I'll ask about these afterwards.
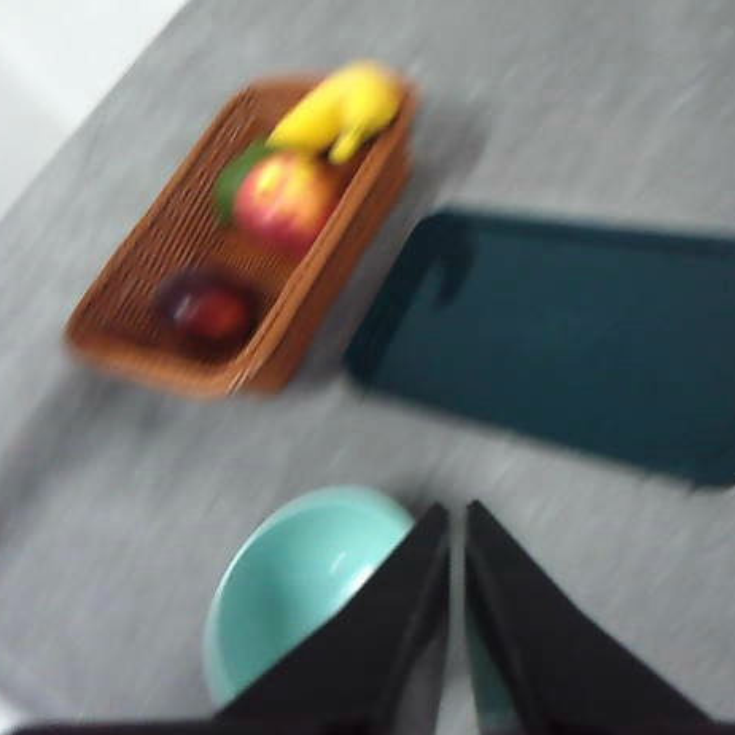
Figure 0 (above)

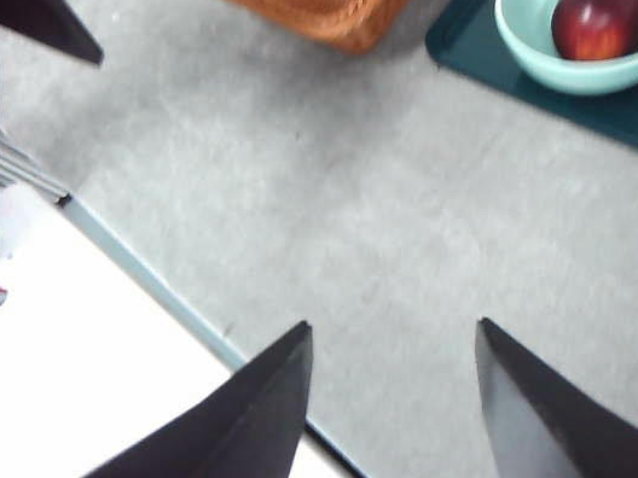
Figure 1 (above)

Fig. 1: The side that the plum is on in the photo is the right.
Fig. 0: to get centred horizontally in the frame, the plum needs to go right.
